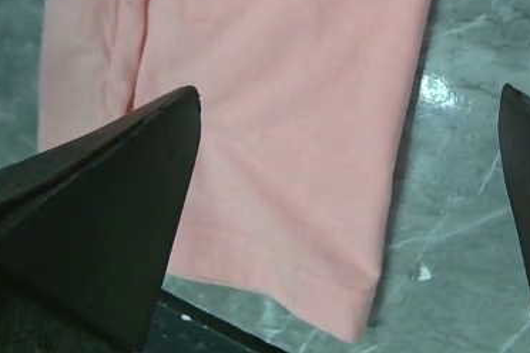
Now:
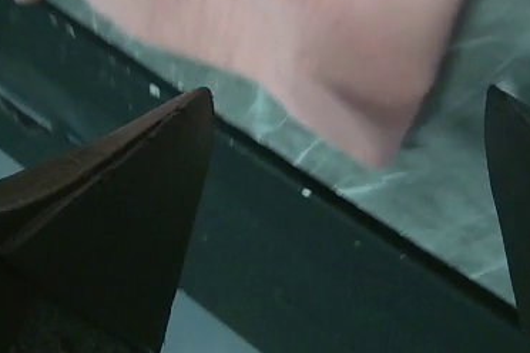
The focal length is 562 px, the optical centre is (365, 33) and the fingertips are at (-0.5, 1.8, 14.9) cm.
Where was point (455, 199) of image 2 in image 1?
out of view
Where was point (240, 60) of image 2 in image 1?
[253, 280]
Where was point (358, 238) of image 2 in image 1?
out of view
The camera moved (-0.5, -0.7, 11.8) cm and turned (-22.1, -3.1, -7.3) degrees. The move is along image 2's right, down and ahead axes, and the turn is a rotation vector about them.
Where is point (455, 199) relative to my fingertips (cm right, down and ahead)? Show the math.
Match in image 1: out of view, so can't triangulate
Estimated depth: about 18.1 cm
Right of the camera = (x - centre x) * depth / focal length = (455 - 365) * 18.1 / 562 = 2.9 cm
Down from the camera = (y - centre y) * depth / focal length = (199 - 33) * 18.1 / 562 = 5.3 cm
Offset = (right, down, depth) - fingertips = (2.9, 5.3, 18.1) - (-0.5, 1.8, 14.9) = (3.4, 3.5, 3.2) cm
Between the fingers? no
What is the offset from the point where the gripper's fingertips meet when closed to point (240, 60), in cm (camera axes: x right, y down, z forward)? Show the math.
Match in image 1: (253, 280)
Lens distortion: small
With the camera's turn undone = (253, 280) rotated by (22.1, 3.1, 7.3) degrees = (278, 36)
Disparity in x = 278 - 240 = 38 px
Pixels from centre = 278 - 365 = -87 px
Depth = (focal length * move right - pixels from centre * move ahead) / disparity = (562 * (-0.5) - (-87) * 11.8) / 38 = (-281 - (-1026.6)) / 38 = 745.6 / 38 = 19.6 cm
Right of the camera = (x - centre x) * depth / focal length = (240 - 365) * 19.6 / 562 = -4.4 cm
Down from the camera = (y - centre y) * depth / focal length = (60 - 33) * 19.6 / 562 = 0.9 cm
Offset = (right, down, depth) - fingertips = (-4.4, 0.9, 19.6) - (-0.5, 1.8, 14.9) = (-3.9, -0.9, 4.7) cm
Between the fingers? no
